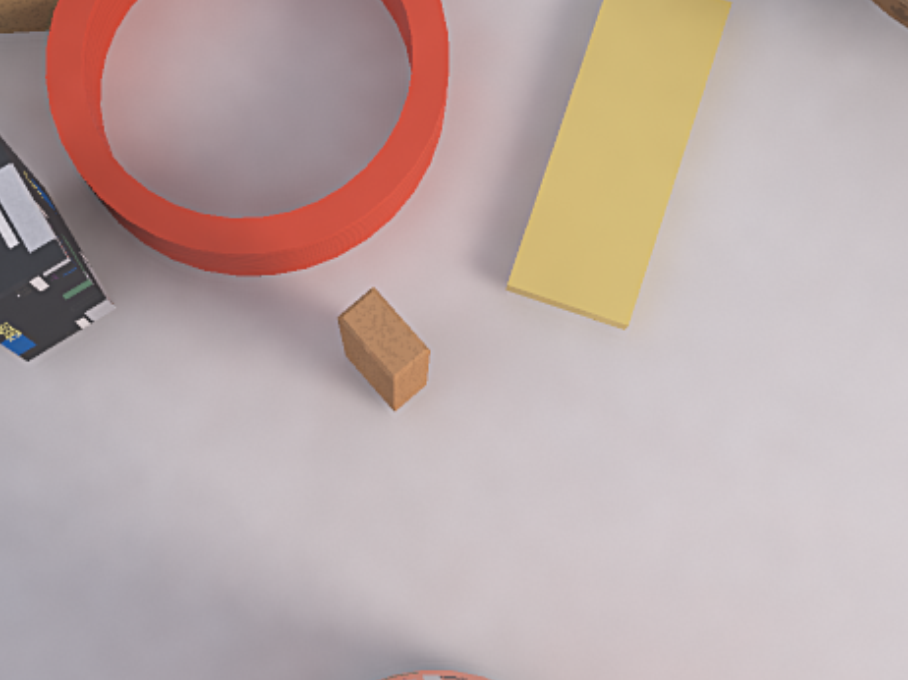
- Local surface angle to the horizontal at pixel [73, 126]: 0 deg
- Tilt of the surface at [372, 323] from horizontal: 0 deg
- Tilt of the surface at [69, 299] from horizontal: 90 deg
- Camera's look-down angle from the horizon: 80 deg
